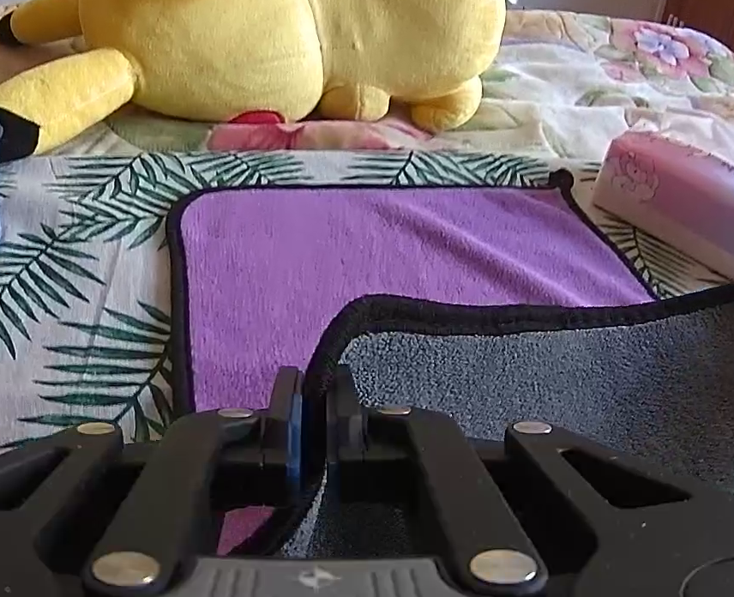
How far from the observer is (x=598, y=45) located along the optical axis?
81.7 cm

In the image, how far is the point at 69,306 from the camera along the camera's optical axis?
28.8 cm

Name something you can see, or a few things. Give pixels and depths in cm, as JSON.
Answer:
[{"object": "floral quilt", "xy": [615, 78], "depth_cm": 75.6}, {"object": "yellow plush toy", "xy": [297, 1], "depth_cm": 46.6}]

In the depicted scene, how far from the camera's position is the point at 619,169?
42.4cm

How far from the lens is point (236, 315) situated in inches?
11.74

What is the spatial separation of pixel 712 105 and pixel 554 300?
59.6 cm

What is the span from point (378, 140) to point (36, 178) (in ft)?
0.886

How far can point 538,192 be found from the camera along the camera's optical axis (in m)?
0.441

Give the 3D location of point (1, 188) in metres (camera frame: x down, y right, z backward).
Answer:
(-0.064, -0.226, -0.345)

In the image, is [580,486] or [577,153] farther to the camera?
[577,153]

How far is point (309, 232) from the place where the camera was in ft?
1.184

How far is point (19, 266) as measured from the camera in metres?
0.302

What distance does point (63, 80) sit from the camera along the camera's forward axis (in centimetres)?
39.1

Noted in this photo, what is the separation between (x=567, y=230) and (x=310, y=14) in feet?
0.869

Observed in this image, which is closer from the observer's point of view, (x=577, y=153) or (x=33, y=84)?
(x=33, y=84)

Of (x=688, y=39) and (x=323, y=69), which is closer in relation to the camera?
(x=323, y=69)

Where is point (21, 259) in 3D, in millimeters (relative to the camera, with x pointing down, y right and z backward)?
(-18, -185, -306)

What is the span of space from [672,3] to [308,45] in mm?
1600
